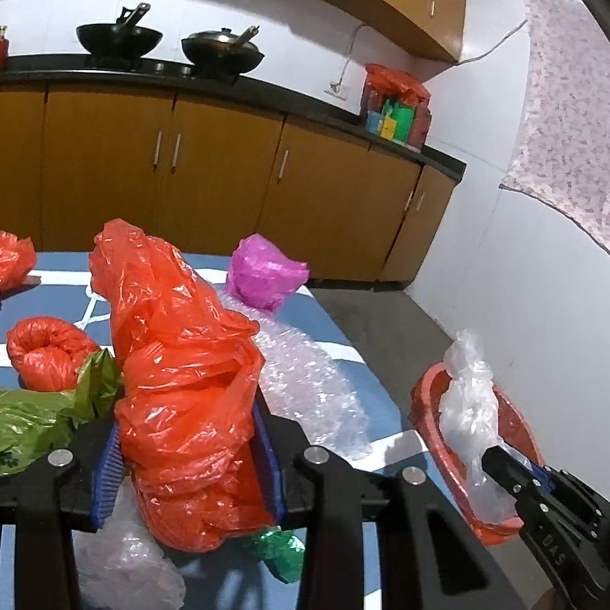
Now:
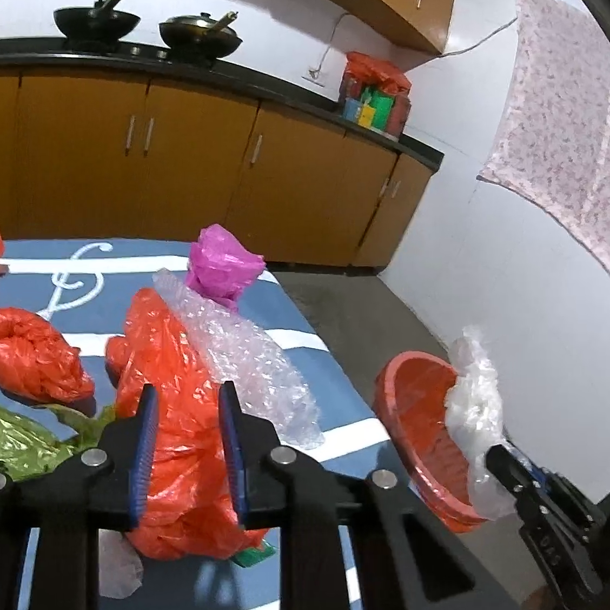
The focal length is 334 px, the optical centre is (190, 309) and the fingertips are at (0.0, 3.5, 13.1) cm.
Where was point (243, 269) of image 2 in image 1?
[286, 277]
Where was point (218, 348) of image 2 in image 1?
[269, 355]
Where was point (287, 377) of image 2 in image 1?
[336, 385]
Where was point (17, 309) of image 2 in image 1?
[52, 318]
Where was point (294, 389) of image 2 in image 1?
[343, 397]
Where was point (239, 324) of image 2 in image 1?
[286, 332]
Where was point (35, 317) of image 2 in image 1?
[71, 327]
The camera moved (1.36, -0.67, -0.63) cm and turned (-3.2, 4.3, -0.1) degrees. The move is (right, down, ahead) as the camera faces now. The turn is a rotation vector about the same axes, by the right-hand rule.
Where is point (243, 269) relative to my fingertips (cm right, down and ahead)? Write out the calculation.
In image 1: (286, 277)
Lens distortion: too large to triangulate
Depth: about 25.6 cm
Right of the camera = (x - centre x) * depth / focal length = (243 - 190) * 25.6 / 334 = 4.1 cm
Down from the camera = (y - centre y) * depth / focal length = (269 - 309) * 25.6 / 334 = -3.1 cm
From the fingertips = (right, down, depth) - fingertips = (4.1, -3.1, 25.6) - (0.0, 3.5, 13.1) = (4.1, -6.6, 12.5) cm
Is that point where the fingertips would close? no
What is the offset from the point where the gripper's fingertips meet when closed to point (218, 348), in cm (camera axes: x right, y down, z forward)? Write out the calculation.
In image 1: (269, 355)
Lens distortion: small
Corrected for the turn = (269, 355) rotated by (3.2, -4.3, 0.1) degrees = (242, 336)
Disparity in x = 242 - 218 = 24 px
Pixels from centre = 242 - 190 = 52 px
Depth = (focal length * move right - pixels from centre * move ahead) / disparity = (334 * 1.36 - 52 * (-0.63)) / 24 = (454.24 - (-32.76)) / 24 = 487 / 24 = 20.3 cm
Right of the camera = (x - centre x) * depth / focal length = (218 - 190) * 20.3 / 334 = 1.7 cm
Down from the camera = (y - centre y) * depth / focal length = (348 - 309) * 20.3 / 334 = 2.4 cm
From the fingertips = (right, down, depth) - fingertips = (1.7, 2.4, 20.3) - (0.0, 3.5, 13.1) = (1.7, -1.1, 7.2) cm
Is that point where the fingertips would close? no
